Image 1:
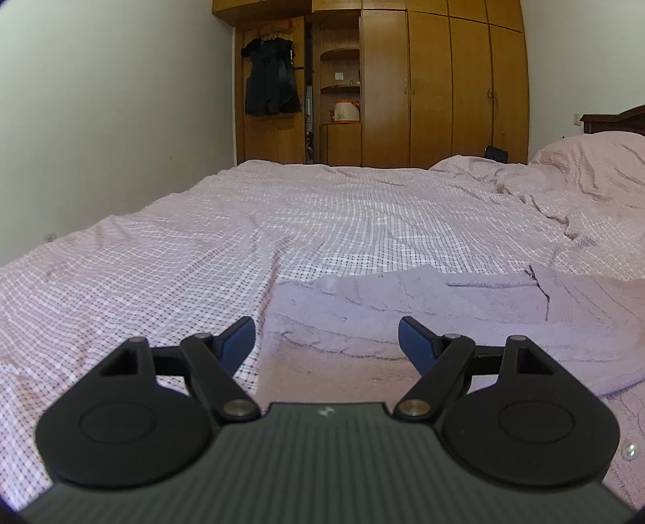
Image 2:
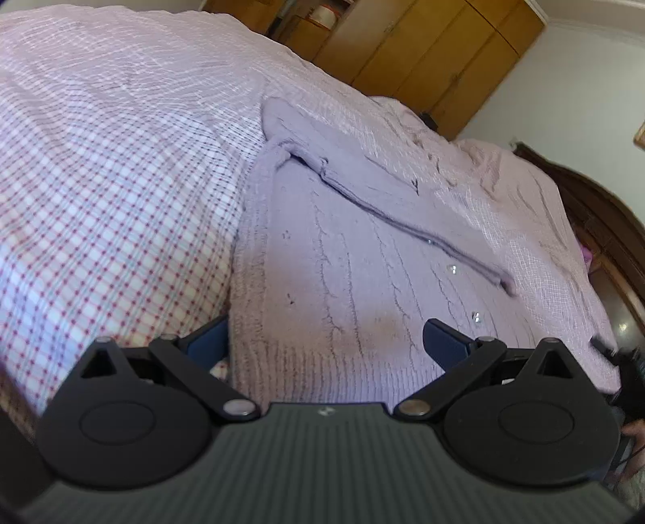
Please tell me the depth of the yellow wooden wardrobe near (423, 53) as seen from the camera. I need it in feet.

approximately 7.8 feet

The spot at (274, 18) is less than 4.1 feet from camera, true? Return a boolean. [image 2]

false

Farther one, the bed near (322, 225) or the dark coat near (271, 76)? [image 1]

the dark coat

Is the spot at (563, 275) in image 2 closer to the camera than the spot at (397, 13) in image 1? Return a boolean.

true

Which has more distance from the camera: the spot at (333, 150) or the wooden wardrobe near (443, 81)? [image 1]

the spot at (333, 150)

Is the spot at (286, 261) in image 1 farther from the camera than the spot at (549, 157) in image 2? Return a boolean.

false

